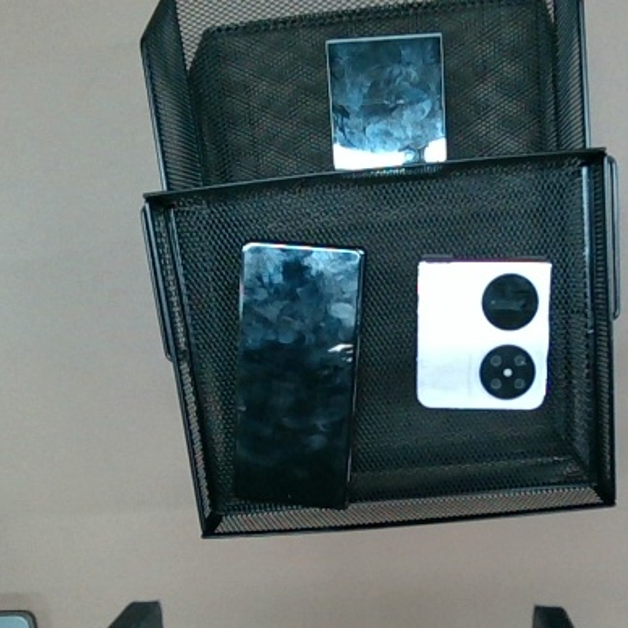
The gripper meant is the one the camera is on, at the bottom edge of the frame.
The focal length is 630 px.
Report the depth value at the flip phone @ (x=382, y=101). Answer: Roughly 40.3 cm.
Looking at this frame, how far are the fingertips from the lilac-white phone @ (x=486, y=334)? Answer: I'd put it at 22.1 cm.
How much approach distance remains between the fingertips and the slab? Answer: Estimated 21.3 cm.
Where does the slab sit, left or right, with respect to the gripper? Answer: It's left for the slab.
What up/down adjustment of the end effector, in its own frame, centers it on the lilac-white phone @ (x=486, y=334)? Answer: Move 6.9 cm up.
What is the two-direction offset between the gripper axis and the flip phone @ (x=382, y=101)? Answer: Move the gripper 0.6 cm right and 21.8 cm up.
